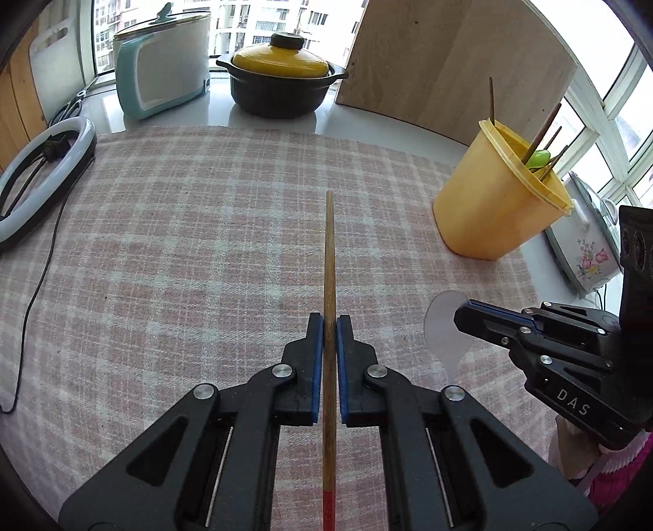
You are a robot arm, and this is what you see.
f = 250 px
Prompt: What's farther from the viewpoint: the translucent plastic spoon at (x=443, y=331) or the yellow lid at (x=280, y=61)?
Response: yellow lid

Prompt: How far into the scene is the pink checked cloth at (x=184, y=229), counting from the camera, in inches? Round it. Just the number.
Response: 8

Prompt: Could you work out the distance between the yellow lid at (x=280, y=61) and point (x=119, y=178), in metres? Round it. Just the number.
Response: 0.25

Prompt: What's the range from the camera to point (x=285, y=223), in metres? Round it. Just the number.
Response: 0.24

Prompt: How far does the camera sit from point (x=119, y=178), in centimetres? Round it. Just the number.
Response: 21

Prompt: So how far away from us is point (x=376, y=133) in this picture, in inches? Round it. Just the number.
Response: 15

